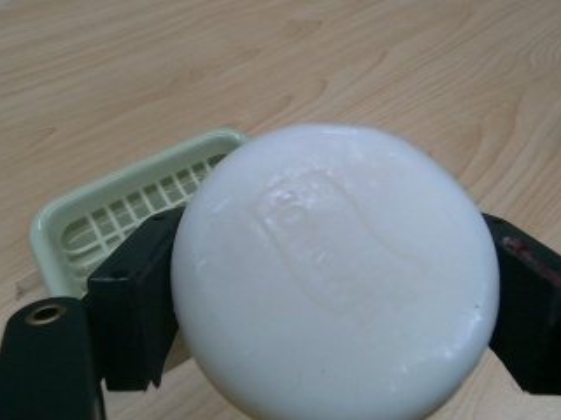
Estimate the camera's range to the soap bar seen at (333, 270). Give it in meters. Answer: The soap bar seen at (333, 270) sits 0.067 m from the camera.
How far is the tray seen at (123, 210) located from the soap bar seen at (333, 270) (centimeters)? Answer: Measured point to point, the tray seen at (123, 210) and the soap bar seen at (333, 270) are 16.6 cm apart.
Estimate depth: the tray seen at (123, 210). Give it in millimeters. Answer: Measured from the camera, the tray seen at (123, 210) is 204 mm away.
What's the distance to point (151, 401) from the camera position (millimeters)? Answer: The depth of point (151, 401) is 174 mm.
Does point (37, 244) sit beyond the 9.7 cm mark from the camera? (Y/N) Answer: Y
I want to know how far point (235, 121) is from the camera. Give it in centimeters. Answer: In camera coordinates, point (235, 121) has a depth of 26.4 cm.
